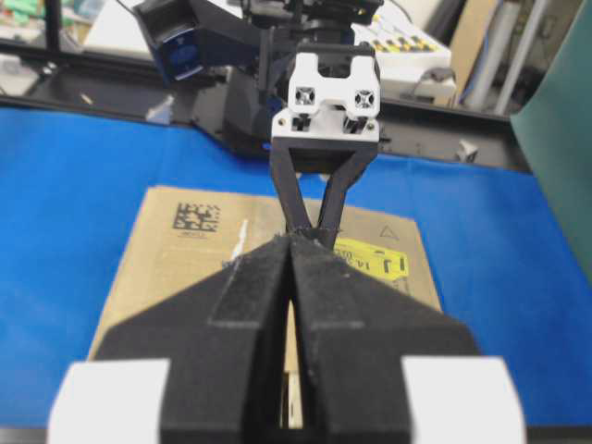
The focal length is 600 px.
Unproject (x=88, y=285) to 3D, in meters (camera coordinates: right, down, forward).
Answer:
(-0.170, 0.046, 0.503)

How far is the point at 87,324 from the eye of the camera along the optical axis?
1.539ft

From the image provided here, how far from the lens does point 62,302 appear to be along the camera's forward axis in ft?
1.588

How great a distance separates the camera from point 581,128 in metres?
0.688

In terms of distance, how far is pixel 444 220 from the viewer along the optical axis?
0.658 meters

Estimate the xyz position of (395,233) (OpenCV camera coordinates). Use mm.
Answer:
(77, 2, 449)

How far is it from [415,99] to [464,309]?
594mm

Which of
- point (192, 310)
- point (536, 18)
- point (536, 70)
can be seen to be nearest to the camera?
point (192, 310)

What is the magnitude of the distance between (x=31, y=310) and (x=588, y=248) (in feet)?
1.734

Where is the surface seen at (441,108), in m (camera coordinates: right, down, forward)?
(0.213, -0.173, 0.856)

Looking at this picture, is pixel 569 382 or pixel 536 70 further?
pixel 536 70

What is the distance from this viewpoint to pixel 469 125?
851 millimetres

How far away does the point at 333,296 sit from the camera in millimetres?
94

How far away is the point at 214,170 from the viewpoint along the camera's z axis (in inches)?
26.33

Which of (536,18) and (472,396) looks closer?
(472,396)

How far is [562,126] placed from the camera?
727 mm

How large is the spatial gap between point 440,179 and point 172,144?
32.1 cm

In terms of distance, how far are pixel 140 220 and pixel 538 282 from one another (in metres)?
0.398

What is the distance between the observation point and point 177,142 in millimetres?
705

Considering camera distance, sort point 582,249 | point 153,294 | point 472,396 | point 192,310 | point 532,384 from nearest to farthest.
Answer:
point 472,396 → point 192,310 → point 153,294 → point 532,384 → point 582,249

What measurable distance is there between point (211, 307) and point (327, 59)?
254 mm

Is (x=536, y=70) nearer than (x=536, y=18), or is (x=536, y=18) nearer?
(x=536, y=18)

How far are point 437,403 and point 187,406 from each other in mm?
27
